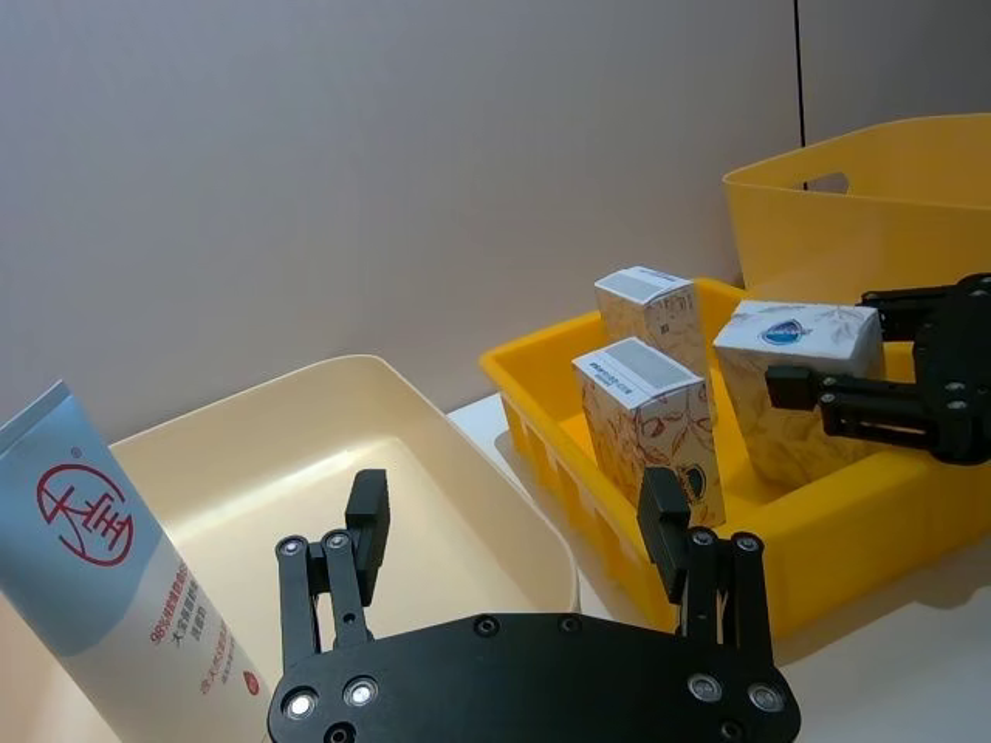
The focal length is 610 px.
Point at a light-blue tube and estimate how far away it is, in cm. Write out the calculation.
Location: (124, 604)
Endpoints: (41, 641), (176, 550)
Size in the image = √((176 - 41)² + (641 - 550)²) = 163 px
True size ≈ 5.3 cm
Depth = focal length × true size / size in the image = 610 × 5.3 / 163 = 19.8 cm
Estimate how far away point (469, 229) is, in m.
0.479
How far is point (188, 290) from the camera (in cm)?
42.0
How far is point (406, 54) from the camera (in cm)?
42.2
